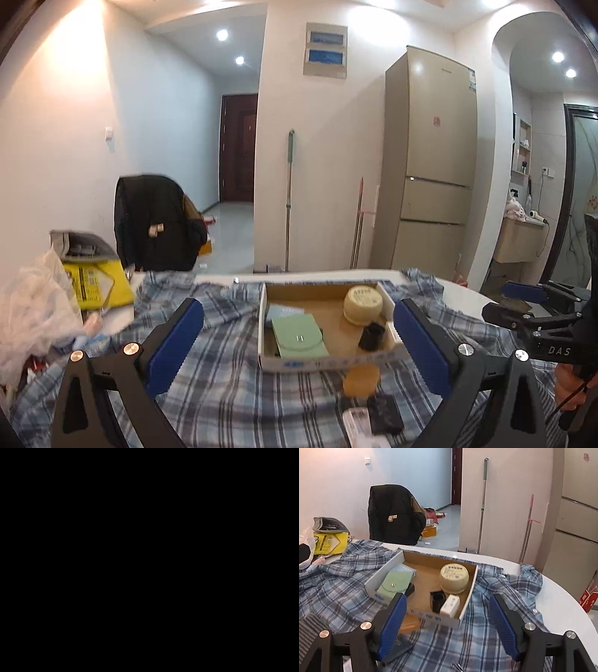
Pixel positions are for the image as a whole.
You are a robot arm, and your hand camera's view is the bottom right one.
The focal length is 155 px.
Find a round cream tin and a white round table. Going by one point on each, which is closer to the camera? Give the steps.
Round cream tin: pixel (454, 578), depth ≈ 35.5 cm
White round table: pixel (570, 614), depth ≈ 29.2 cm
Compare the depths: 29.2 < 35.5
Closer: white round table
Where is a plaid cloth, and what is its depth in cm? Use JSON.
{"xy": [329, 588], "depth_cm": 36.2}
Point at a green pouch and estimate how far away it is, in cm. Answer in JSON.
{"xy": [394, 583], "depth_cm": 36.3}
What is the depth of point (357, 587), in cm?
38.3
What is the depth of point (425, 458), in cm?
279.0
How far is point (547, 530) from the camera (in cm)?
119.5
